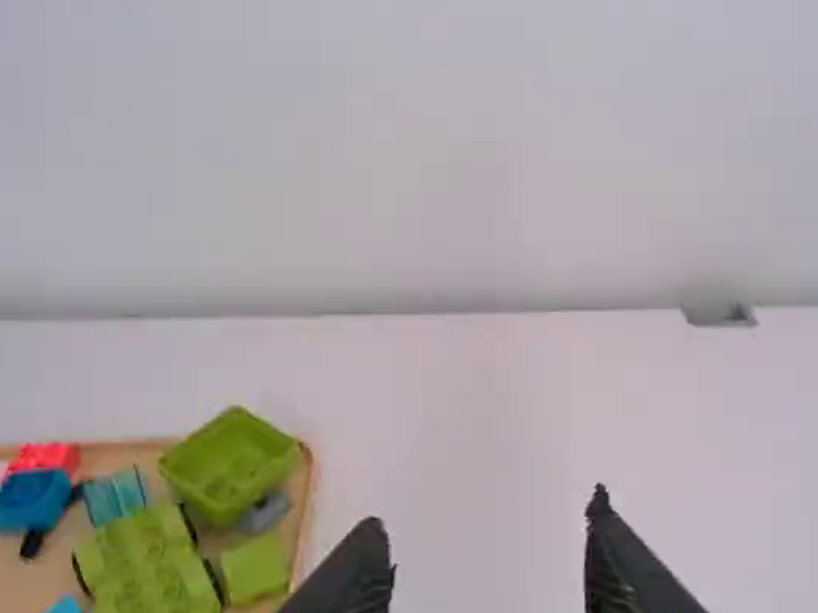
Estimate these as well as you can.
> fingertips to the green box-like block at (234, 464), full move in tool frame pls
left by 164 mm, then down by 186 mm, then forward by 246 mm
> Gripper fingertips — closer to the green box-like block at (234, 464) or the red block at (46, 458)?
the green box-like block
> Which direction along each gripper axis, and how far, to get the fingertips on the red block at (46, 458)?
left by 296 mm, then down by 189 mm, then forward by 256 mm
